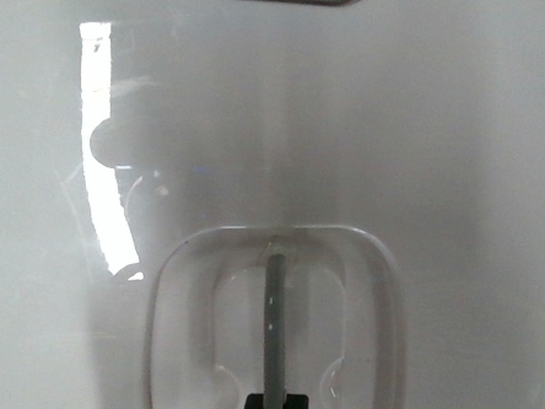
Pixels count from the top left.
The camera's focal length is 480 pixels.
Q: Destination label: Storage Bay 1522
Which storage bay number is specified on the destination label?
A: The destination label specifies Storage Bay 1522.
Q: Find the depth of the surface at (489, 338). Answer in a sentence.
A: It's roughly 24.8 centimeters from the lens.
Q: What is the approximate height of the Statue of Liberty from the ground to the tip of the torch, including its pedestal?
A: Approximately 93 metres.
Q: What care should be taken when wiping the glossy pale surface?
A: Use a soft, non-abrasive cloth.
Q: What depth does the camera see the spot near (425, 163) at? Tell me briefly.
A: Around 23.6 centimeters.
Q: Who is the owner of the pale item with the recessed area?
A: The photo does not allow me to tell who owns it.
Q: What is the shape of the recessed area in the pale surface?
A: The visible part of the recess resembles a rectangle with rounded corners.
